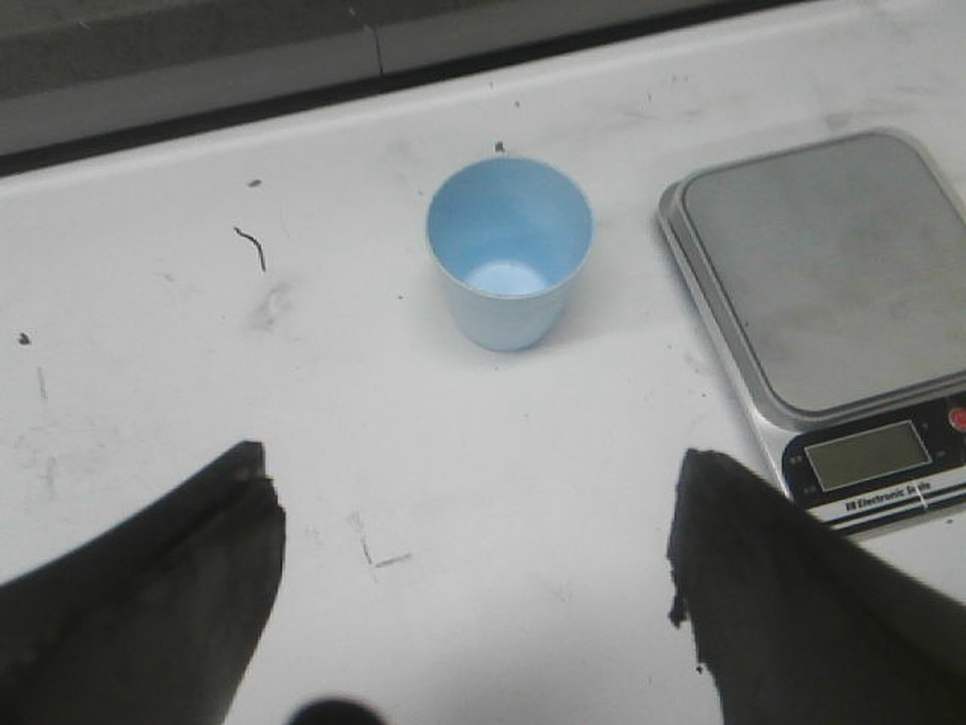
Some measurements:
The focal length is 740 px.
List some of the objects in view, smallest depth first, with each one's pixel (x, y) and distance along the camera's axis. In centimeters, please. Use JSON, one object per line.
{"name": "digital kitchen scale", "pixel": [827, 280], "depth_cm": 36.1}
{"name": "light blue cup", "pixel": [509, 237], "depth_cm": 39.0}

